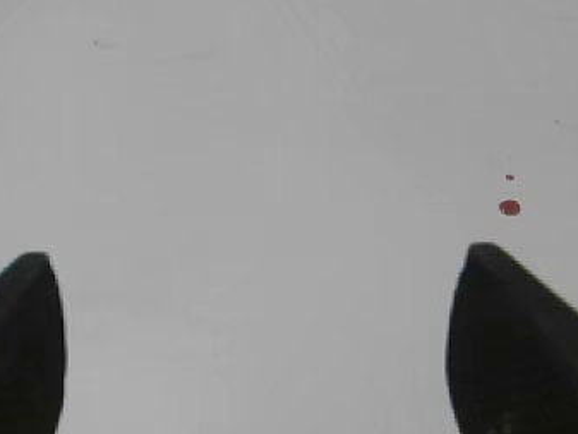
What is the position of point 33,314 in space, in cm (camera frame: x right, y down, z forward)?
(-3.1, 1.2, 10.2)

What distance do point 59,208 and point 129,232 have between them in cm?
3.7

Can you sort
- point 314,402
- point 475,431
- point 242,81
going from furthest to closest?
point 242,81 > point 314,402 > point 475,431

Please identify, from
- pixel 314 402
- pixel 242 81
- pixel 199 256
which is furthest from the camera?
pixel 242 81

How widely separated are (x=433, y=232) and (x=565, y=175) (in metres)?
0.07

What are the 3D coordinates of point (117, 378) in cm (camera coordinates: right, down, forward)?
(-7.0, 6.6, 35.1)

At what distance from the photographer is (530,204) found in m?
0.39

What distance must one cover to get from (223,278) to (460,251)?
0.349 ft

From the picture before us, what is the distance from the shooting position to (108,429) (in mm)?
340

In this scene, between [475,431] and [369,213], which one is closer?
[475,431]

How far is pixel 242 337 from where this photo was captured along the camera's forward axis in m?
0.36

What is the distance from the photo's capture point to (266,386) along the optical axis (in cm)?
34.8

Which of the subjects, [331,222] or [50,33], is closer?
[331,222]

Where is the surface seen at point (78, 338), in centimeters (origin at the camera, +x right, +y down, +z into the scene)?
(-8.9, 5.1, 36.1)

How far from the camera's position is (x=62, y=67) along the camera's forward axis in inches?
17.61

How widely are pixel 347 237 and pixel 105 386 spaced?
12.3 centimetres

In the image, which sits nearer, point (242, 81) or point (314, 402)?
point (314, 402)

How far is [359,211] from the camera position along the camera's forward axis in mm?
394

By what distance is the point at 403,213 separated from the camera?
39.3 centimetres

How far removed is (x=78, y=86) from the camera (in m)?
0.44

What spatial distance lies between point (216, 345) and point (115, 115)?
14.0 cm

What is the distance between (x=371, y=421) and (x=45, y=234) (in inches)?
6.65

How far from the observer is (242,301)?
14.54 inches
